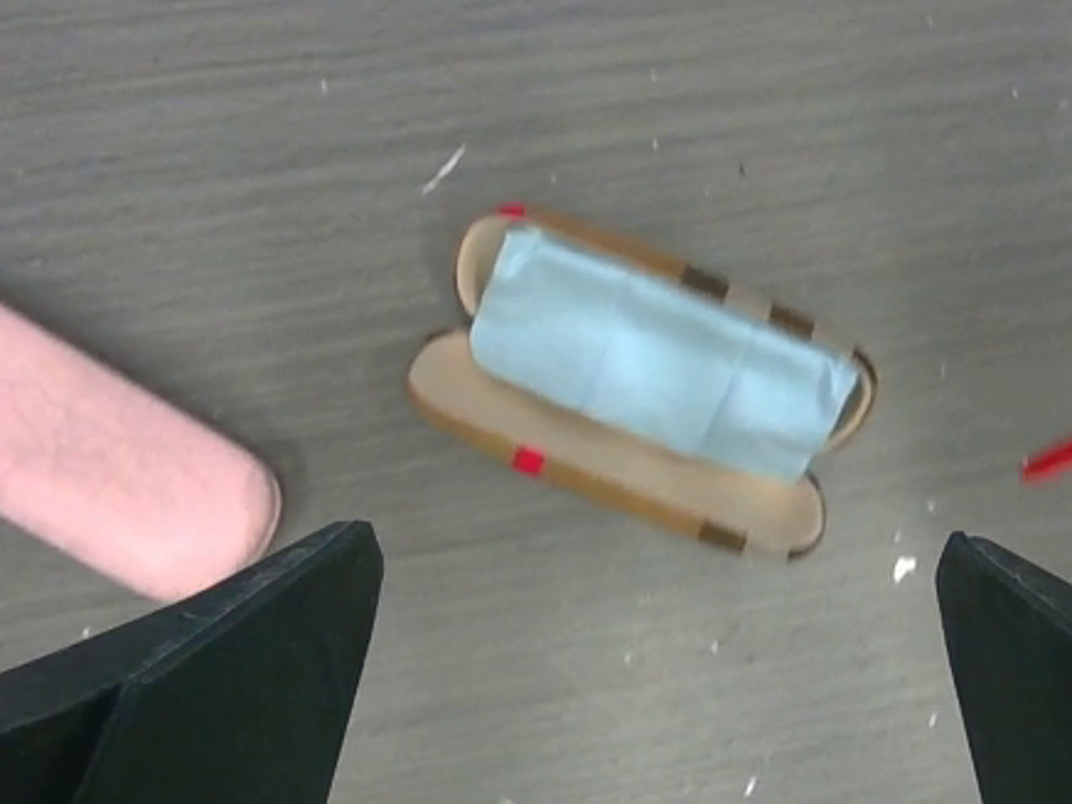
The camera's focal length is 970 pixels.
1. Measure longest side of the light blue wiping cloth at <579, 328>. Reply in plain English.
close to 134 mm
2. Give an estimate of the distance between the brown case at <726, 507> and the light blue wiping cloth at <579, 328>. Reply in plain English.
Roughly 85 mm.
